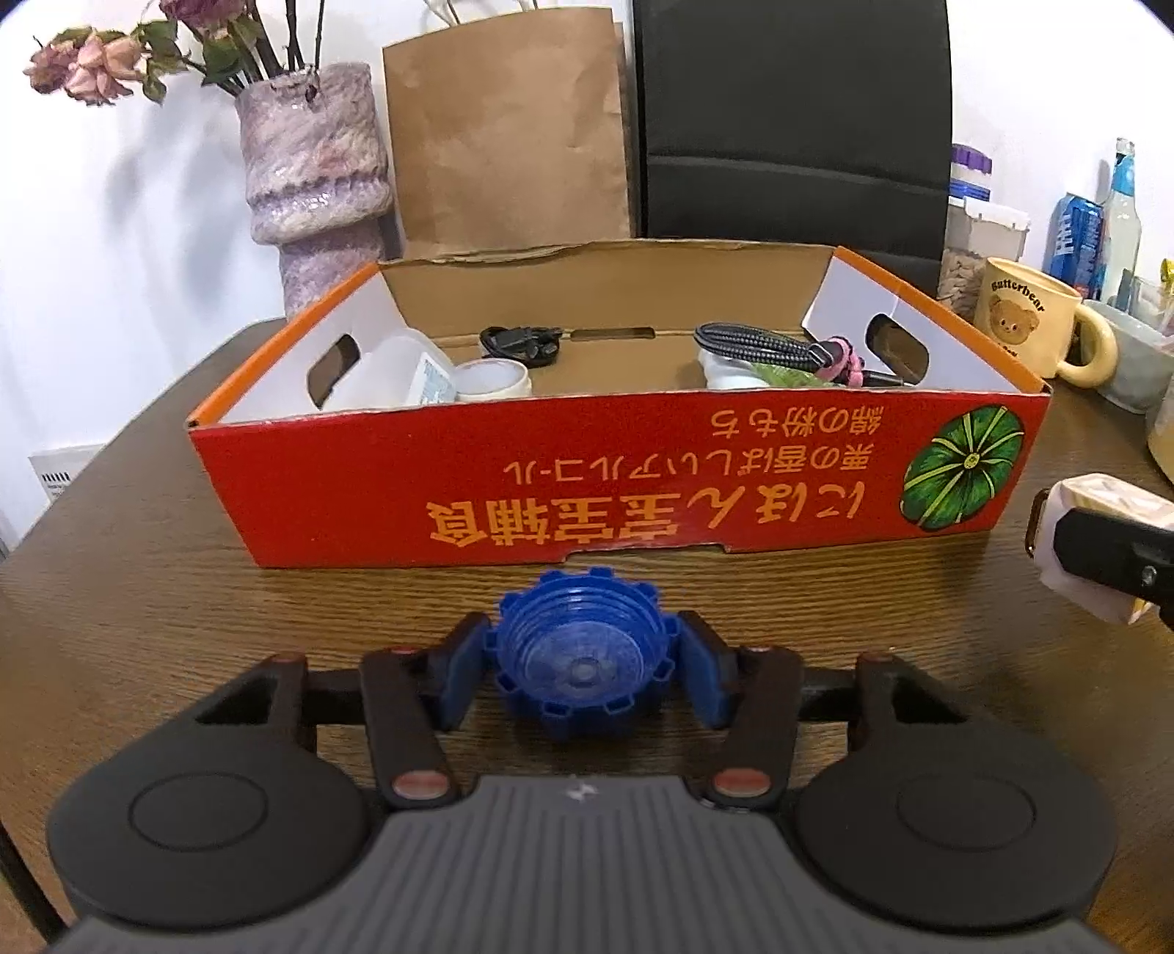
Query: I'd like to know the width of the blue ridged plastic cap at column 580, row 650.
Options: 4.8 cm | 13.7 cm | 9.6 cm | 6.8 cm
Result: 4.8 cm
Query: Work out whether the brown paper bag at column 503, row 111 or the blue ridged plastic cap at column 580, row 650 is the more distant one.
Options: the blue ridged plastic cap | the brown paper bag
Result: the brown paper bag
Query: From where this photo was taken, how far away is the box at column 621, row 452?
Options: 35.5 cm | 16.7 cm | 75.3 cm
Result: 16.7 cm
